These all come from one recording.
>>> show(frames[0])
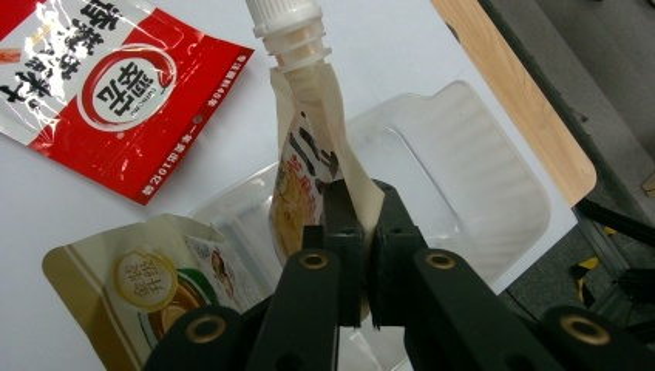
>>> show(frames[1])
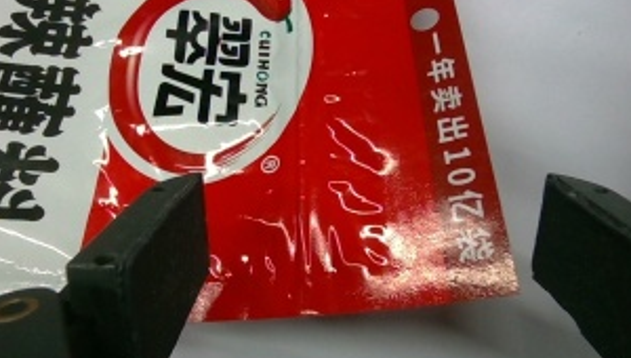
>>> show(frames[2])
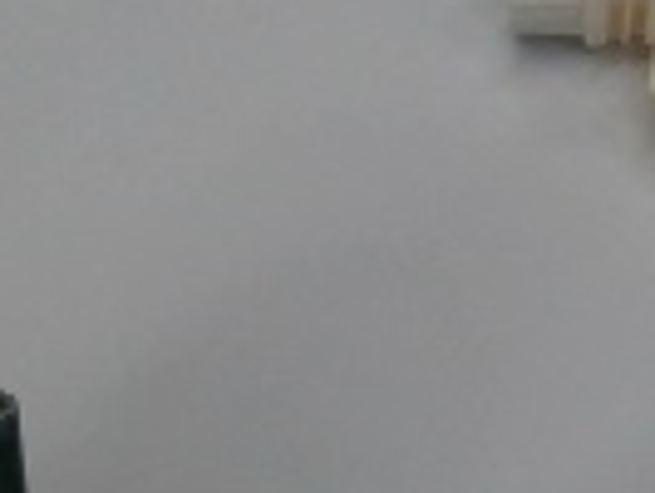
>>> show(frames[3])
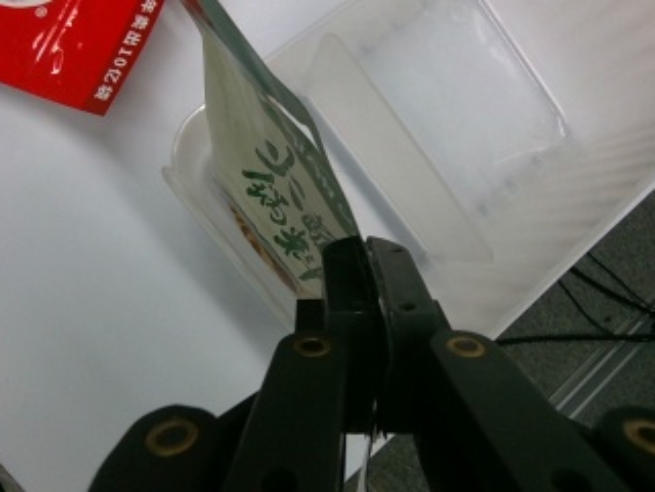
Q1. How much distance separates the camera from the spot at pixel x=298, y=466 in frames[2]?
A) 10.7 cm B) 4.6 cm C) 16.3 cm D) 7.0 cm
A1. C)

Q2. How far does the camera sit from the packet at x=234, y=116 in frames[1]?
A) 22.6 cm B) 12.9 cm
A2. B)

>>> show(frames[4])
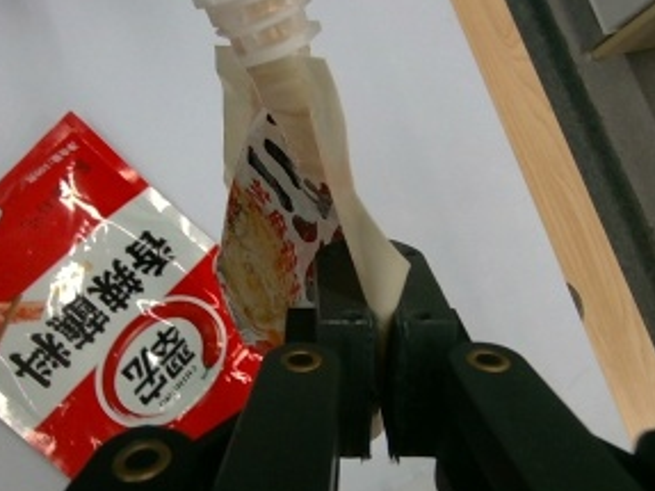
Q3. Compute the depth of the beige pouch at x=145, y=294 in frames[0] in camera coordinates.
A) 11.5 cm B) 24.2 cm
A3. A)

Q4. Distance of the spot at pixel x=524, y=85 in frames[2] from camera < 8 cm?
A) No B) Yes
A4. A)

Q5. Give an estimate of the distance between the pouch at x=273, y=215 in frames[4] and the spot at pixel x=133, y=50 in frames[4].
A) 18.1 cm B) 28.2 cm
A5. B)

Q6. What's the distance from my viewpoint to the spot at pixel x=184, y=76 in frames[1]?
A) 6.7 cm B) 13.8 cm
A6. B)

